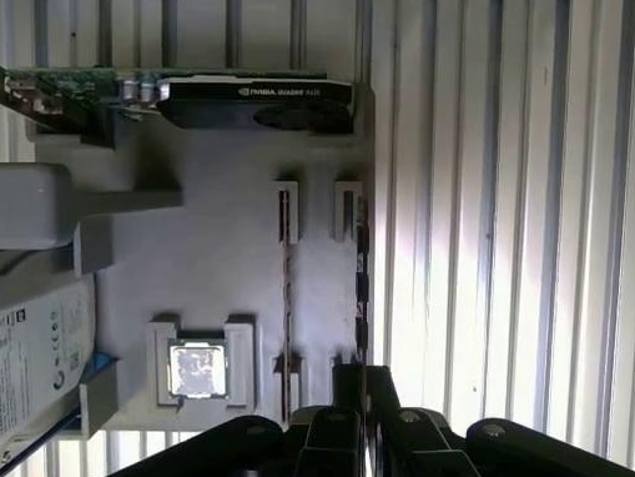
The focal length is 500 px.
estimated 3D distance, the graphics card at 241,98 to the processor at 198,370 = 17 centimeters
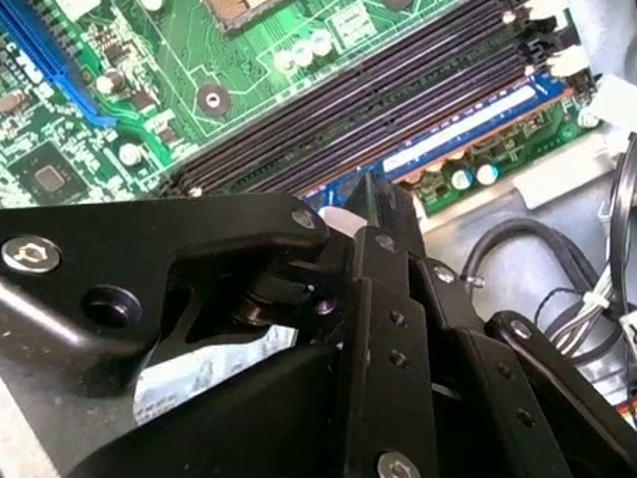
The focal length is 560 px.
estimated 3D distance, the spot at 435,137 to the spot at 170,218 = 11 centimeters
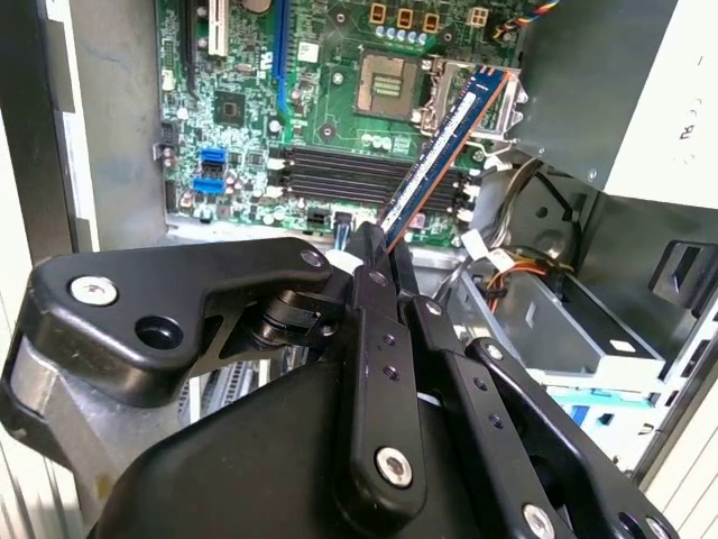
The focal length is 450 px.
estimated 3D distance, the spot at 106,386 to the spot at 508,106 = 31 centimeters
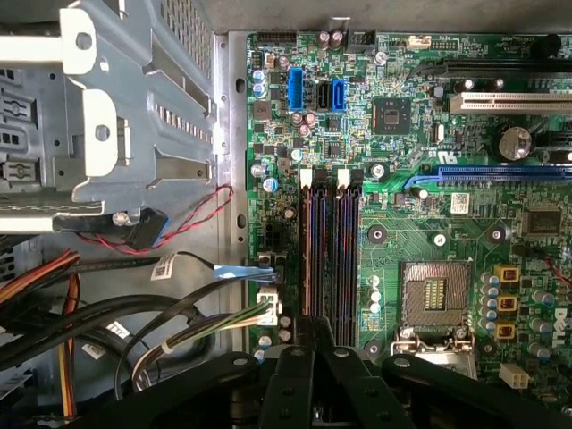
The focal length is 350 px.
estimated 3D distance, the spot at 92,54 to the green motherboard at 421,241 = 20 centimeters
